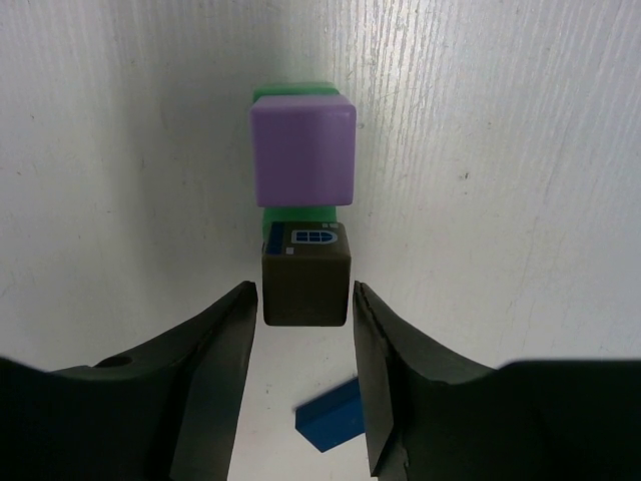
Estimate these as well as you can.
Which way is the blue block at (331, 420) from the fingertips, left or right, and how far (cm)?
Right: 1.2 centimeters.
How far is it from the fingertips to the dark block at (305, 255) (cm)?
2.4 centimeters.
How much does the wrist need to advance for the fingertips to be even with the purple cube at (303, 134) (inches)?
0.4 inches.
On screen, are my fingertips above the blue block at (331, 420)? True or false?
True.
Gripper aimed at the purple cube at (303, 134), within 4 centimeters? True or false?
False.
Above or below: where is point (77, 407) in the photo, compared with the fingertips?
Below.
